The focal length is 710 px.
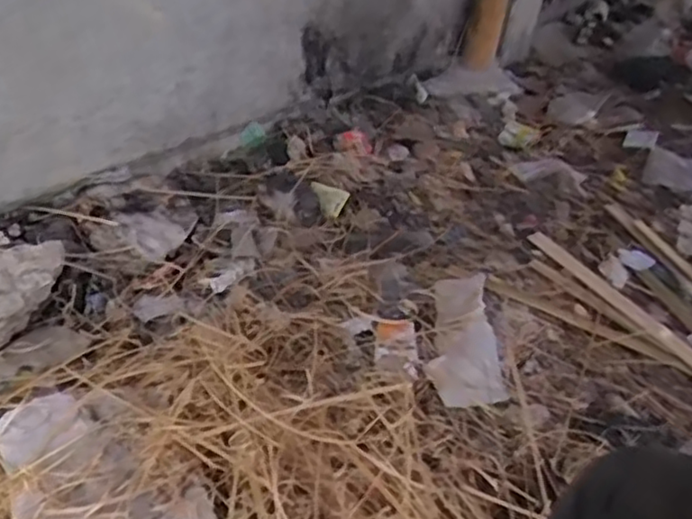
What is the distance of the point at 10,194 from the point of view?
1202 mm

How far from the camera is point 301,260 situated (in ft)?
4.128

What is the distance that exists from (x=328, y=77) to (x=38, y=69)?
68.5 cm

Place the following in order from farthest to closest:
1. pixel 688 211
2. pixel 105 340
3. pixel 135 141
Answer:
pixel 688 211
pixel 135 141
pixel 105 340

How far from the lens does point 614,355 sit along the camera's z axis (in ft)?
3.751

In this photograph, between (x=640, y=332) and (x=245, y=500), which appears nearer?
(x=245, y=500)

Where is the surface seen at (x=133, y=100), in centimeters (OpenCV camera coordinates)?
(-39.5, -29.6, 130.5)

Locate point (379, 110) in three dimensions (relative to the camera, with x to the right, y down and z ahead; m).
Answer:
(0.079, -0.349, 1.663)

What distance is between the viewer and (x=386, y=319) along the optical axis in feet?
3.703

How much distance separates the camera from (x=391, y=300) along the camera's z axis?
1188 mm

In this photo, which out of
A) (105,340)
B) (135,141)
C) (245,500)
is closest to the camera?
(245,500)

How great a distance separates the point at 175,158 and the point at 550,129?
0.920 meters

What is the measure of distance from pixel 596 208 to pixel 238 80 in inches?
30.92

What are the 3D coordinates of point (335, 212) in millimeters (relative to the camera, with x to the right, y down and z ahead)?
(-21, -92, 1383)

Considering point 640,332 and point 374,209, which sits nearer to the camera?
point 640,332

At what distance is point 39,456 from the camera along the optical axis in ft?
2.573

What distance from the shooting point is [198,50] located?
4.442 ft

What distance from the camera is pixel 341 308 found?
113.7cm

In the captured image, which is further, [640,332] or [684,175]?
[684,175]

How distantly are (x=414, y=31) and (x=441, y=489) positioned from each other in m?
1.220

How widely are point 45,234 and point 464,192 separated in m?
0.845

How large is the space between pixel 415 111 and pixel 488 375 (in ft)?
2.789

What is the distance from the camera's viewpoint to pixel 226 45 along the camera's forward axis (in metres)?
1.389
